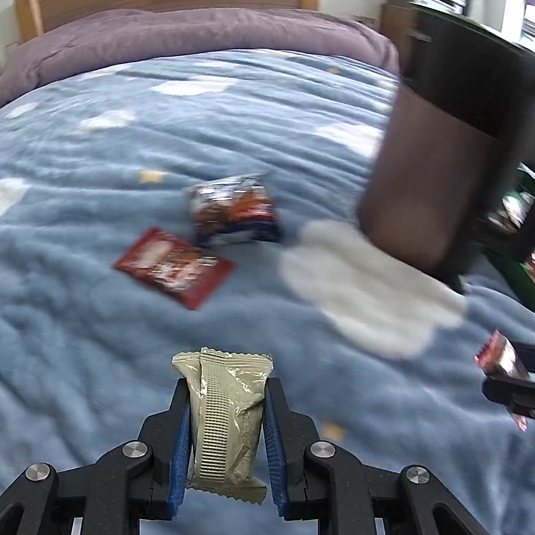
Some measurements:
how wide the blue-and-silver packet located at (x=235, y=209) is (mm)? 68 millimeters
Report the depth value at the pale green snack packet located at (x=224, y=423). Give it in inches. 4.0 inches
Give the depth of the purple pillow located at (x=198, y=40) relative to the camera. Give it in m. 0.813 meters
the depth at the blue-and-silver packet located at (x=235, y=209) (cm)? 25.4 centimeters
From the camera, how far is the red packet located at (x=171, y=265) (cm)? 25.6 centimeters
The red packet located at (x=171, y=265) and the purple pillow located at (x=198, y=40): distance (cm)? 102.6 centimeters
